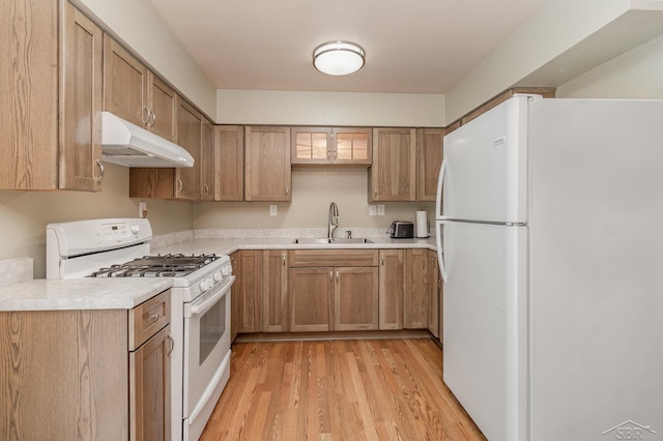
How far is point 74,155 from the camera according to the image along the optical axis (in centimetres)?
140

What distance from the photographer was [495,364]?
1631 mm

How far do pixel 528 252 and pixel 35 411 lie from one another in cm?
196

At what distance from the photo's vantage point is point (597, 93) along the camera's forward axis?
2.15 meters

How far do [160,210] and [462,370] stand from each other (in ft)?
8.24

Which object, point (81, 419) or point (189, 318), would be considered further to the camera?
point (189, 318)

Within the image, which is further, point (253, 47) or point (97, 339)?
point (253, 47)

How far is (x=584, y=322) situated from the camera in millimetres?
1504

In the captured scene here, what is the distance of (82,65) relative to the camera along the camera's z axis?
4.79 ft

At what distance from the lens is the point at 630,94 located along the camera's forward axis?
1939 millimetres

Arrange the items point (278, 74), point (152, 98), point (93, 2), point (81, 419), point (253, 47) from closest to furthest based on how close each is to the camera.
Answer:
point (81, 419)
point (93, 2)
point (152, 98)
point (253, 47)
point (278, 74)

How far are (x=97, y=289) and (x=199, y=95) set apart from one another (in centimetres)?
202

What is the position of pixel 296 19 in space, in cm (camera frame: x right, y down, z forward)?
(-21, -125, 215)

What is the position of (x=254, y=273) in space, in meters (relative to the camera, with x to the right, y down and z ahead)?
(-0.69, 0.48, 3.10)

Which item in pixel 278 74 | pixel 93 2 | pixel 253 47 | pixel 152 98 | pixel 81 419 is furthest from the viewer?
pixel 278 74

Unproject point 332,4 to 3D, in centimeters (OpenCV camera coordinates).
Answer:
(0, -125, 200)

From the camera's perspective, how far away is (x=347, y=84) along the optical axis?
3.24 m

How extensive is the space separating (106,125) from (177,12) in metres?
0.96

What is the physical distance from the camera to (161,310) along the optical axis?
4.91ft

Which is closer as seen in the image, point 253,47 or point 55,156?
point 55,156

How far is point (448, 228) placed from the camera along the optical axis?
2182 mm

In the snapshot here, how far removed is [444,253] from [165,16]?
90.3 inches

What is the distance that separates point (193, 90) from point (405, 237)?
2.37m
